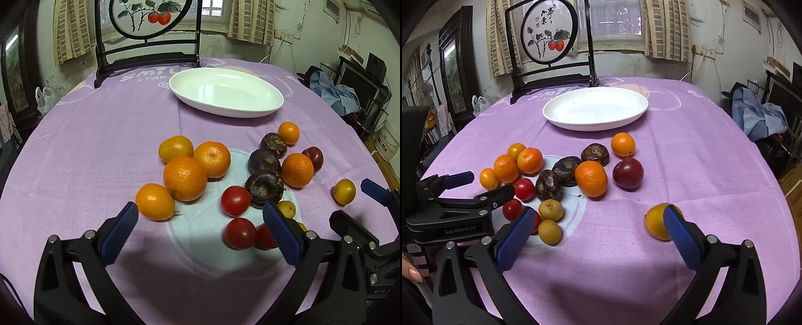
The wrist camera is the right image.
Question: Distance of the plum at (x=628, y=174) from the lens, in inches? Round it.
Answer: ~7in

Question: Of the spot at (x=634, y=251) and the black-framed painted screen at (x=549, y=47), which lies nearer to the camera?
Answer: the spot at (x=634, y=251)

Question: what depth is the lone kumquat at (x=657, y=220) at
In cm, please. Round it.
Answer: ~13cm

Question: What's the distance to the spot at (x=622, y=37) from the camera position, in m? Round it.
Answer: ~0.84m

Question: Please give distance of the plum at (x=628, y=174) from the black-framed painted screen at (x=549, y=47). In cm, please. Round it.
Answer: ~56cm

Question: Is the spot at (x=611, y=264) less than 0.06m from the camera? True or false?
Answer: false

